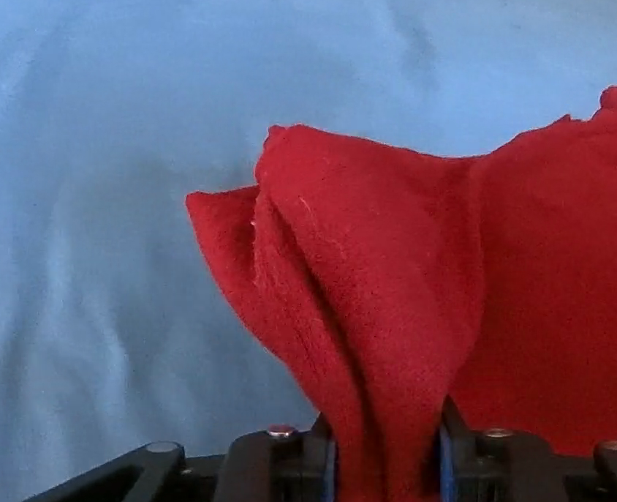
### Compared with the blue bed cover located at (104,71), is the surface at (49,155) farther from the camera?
No.

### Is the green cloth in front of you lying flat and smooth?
The cloth is red rather than green, and it is bunched and folded.

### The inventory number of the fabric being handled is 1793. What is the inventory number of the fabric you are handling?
Its inventory number is 1793.

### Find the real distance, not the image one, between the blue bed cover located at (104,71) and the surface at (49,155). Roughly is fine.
Approximately 7 centimetres.

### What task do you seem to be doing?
Handling or folding fabric.

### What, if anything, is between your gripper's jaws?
My jaws are gripping a bunched part of a red cloth.

